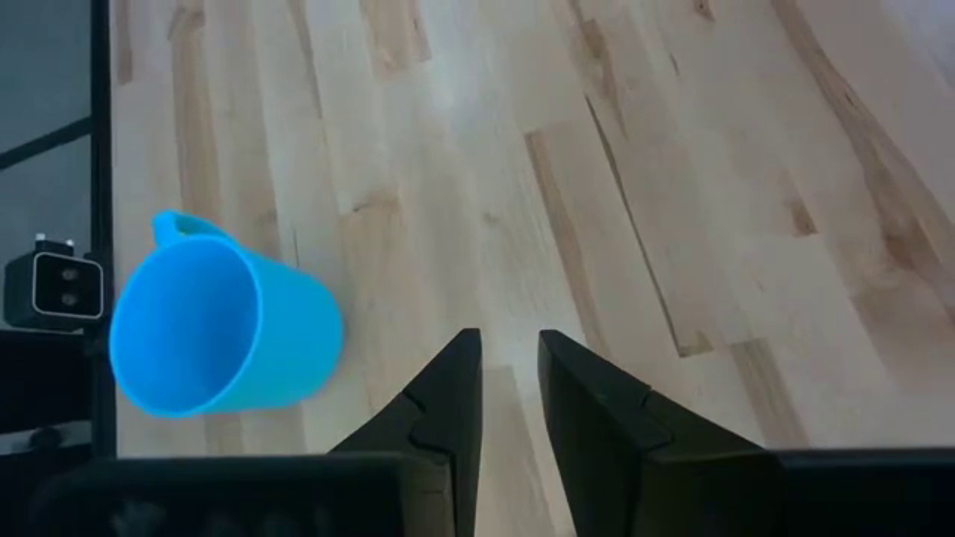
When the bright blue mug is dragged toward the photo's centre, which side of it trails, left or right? Left
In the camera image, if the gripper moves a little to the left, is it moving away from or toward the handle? Toward
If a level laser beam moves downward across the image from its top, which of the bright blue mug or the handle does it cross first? The handle
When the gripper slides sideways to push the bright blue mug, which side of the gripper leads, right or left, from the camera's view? Left
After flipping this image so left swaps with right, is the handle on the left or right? Right
